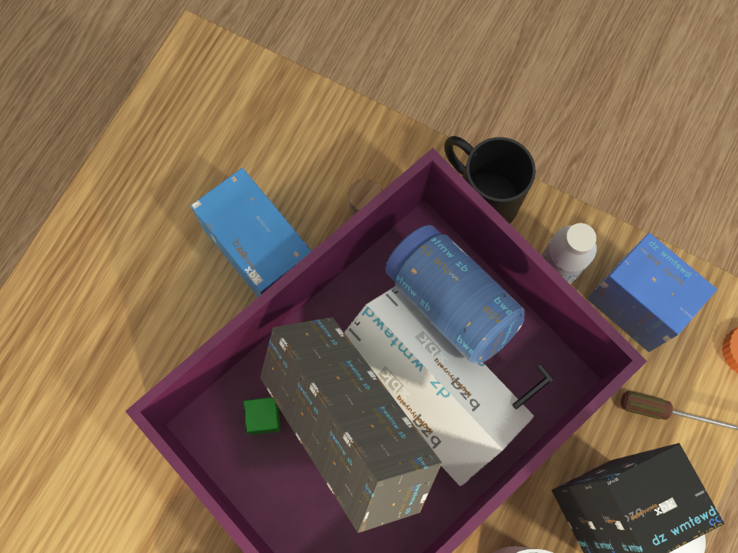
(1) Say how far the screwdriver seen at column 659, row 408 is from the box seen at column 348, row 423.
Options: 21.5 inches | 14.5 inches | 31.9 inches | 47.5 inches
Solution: 14.5 inches
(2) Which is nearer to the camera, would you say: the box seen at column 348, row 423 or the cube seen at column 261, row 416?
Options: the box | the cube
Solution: the box
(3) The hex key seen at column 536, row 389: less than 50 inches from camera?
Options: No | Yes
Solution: Yes
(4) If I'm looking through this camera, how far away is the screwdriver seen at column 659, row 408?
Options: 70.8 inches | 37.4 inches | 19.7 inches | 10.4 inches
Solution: 37.4 inches
